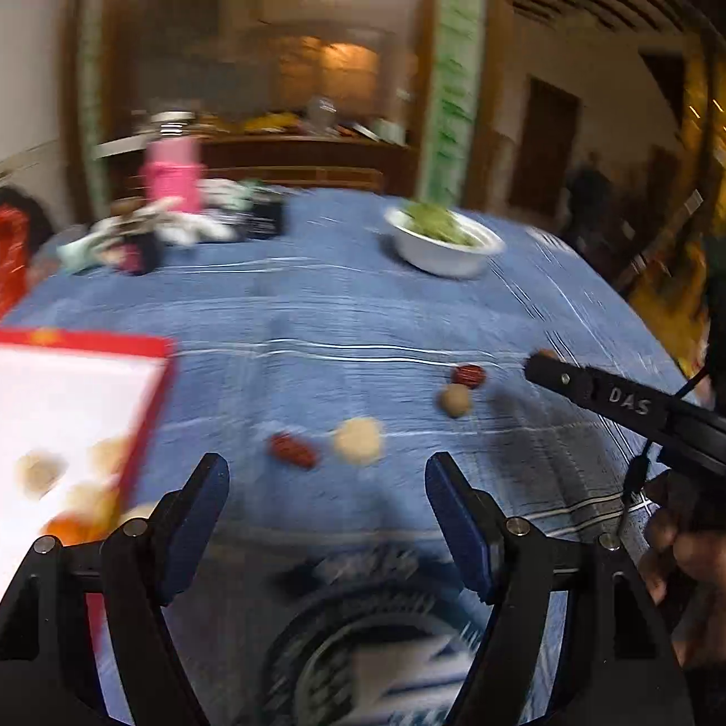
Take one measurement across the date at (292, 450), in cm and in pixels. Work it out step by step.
Actual size: about 2.9 cm
Edge pixels: (269, 440), (317, 461)
Size in the image = sqrt((317 - 269)^2 + (461 - 440)^2) = 52 px
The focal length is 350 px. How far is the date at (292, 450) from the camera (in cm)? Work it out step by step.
Distance from the camera = focal length * actual size / size in the image = 350 * 2.9 / 52 = 19.5 cm
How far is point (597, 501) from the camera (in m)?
0.170
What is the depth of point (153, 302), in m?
0.309
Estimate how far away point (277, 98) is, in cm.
101.6
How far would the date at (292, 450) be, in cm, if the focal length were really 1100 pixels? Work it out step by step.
Distance from the camera = focal length * actual size / size in the image = 1100 * 2.9 / 52 = 61.3 cm
